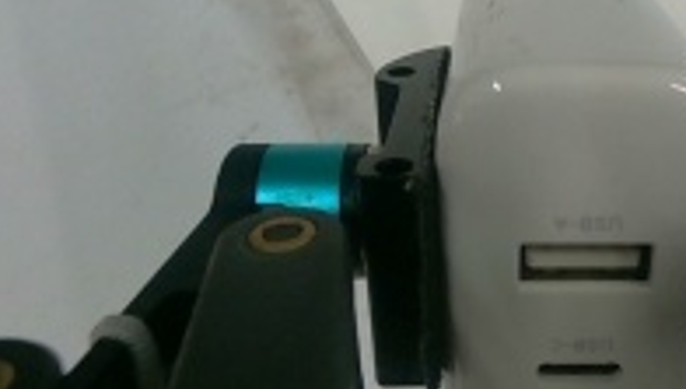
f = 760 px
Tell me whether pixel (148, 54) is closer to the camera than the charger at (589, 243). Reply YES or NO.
NO
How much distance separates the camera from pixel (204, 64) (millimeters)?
Close to 242 mm.
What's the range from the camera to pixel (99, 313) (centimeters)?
Maybe 23 cm.
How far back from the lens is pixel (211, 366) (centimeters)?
About 6 cm from the camera.
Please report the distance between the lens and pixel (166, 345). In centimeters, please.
8 cm from the camera.
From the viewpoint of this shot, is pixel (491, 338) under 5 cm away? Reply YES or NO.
NO
